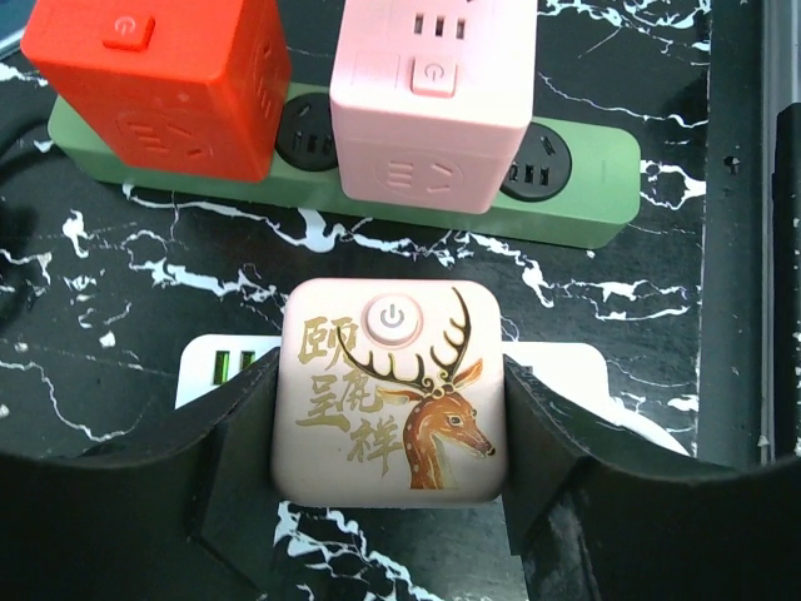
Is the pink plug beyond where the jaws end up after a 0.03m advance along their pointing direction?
Yes
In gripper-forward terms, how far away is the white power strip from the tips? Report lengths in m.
Around 0.018m
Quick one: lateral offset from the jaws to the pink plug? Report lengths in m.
0.010m to the right
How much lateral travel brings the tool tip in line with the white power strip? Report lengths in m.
0.067m to the left
